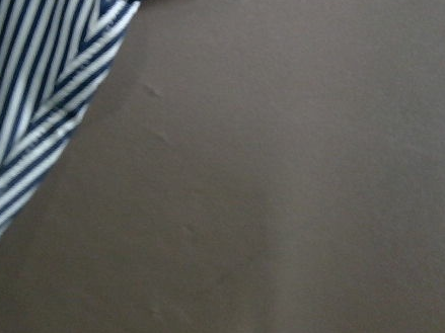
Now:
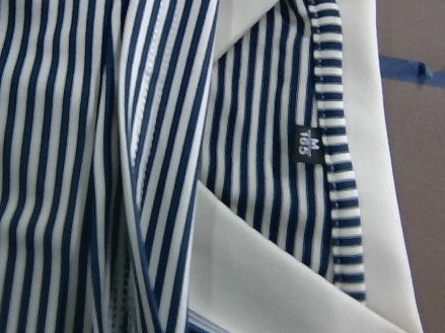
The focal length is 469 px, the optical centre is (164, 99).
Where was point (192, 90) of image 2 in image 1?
out of view
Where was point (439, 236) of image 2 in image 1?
out of view
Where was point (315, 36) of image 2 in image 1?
out of view
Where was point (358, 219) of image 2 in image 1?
out of view
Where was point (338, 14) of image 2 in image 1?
out of view
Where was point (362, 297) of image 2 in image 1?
out of view
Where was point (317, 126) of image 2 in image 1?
out of view
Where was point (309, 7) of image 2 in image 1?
out of view
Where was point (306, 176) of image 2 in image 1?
out of view
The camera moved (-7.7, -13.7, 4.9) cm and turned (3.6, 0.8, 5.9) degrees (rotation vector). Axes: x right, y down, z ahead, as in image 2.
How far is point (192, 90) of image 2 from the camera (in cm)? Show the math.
In image 1: out of view, so can't triangulate
Estimated depth: about 16.9 cm
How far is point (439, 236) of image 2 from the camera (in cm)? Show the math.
In image 1: out of view, so can't triangulate
Estimated depth: about 18.5 cm
